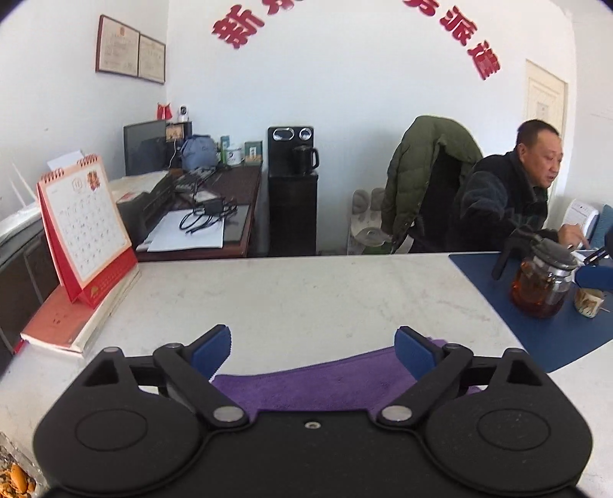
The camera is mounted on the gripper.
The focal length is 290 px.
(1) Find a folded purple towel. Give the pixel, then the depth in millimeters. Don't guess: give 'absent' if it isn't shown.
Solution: (x=345, y=383), 342 millimetres
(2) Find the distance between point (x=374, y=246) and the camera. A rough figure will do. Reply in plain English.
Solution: Maybe 2069 millimetres.
